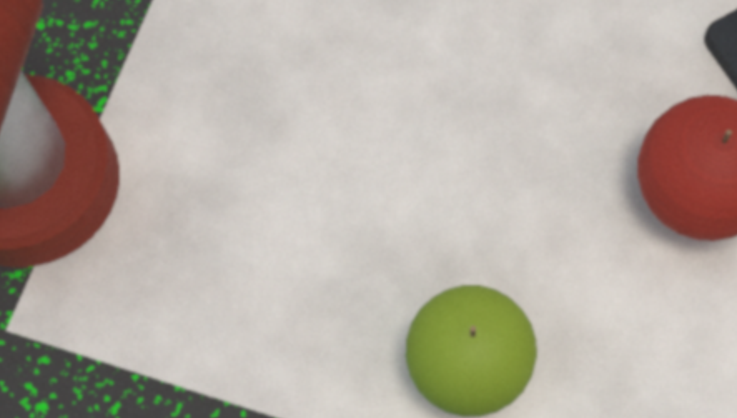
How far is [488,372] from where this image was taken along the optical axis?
57.7 cm

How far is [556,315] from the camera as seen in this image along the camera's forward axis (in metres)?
0.64

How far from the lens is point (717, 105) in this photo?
607 millimetres

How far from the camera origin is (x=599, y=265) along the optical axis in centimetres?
64.4

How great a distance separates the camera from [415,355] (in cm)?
59.0

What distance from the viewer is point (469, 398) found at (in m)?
0.58
